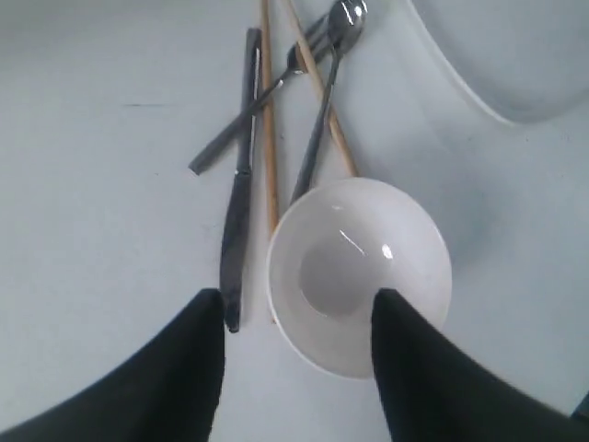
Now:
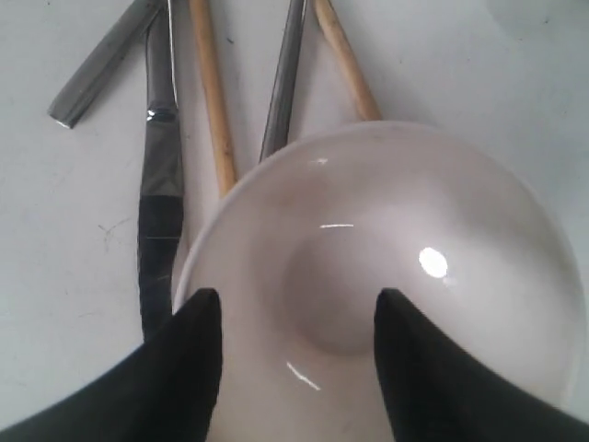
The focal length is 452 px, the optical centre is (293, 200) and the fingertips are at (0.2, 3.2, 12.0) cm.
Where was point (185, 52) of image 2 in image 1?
[258, 142]
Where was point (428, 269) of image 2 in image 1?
[386, 254]
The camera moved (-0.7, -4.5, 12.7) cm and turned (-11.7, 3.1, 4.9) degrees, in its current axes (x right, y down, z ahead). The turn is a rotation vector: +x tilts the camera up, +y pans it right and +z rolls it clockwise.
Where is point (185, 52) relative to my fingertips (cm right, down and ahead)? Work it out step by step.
In image 1: (258, 142)
Lens distortion: small
Without the rotation = (258, 142) rotated by (11.7, -3.1, -4.9) degrees = (222, 48)
Parallax in x = 222 − 185 = 37 px
Pixels from centre = 222 − 293 = -71 px
Depth = (focal length × move right − pixels from centre × move ahead) / parallax = (452 × (-0.7) − (-71) × 12.7) / 37 = (-316.4 − (-901.7)) / 37 = 585.3 / 37 = 15.8 cm
Right of the camera = (x − centre x) × depth / focal length = (185 − 293) × 15.8 / 452 = -3.8 cm
Down from the camera = (y − centre y) × depth / focal length = (52 − 200) × 15.8 / 452 = -5.2 cm
Offset = (right, down, depth) − fingertips = (-3.8, -5.2, 15.8) − (0.2, 3.2, 12.0) = (-4.0, -8.4, 3.8) cm
Would closing now pinch that exact spot? no
